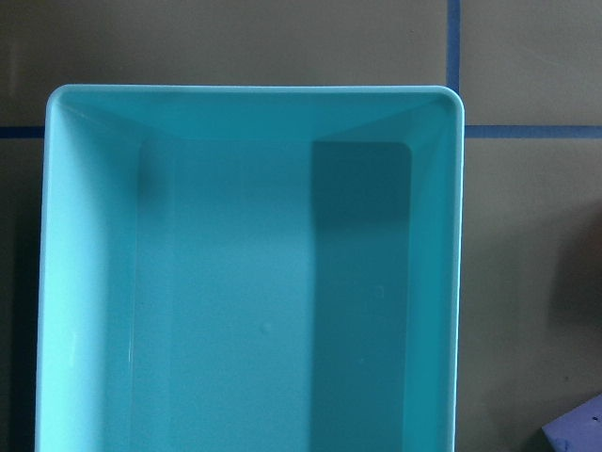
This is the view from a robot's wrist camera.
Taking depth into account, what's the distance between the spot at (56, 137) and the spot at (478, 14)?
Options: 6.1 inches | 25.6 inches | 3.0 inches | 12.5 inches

12.5 inches

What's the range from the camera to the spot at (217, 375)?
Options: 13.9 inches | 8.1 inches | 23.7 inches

13.9 inches

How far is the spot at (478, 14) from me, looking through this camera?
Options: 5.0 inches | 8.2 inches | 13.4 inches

13.4 inches

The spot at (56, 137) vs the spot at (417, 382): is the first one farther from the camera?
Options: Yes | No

No

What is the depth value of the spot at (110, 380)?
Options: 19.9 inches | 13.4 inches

13.4 inches

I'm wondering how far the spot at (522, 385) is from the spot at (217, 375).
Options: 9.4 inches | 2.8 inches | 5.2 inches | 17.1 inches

9.4 inches

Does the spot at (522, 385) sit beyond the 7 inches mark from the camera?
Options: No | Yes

Yes

